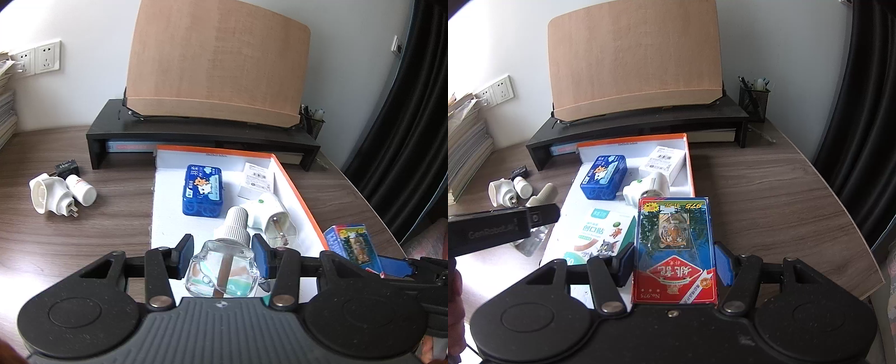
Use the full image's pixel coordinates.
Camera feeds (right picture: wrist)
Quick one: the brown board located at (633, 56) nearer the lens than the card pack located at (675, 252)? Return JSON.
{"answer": false}

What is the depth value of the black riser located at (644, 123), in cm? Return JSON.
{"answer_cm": 38.2}

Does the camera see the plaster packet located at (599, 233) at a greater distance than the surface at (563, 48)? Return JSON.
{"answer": false}

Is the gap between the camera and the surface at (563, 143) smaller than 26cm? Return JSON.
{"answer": false}

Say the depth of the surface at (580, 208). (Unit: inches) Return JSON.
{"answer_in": 12.8}

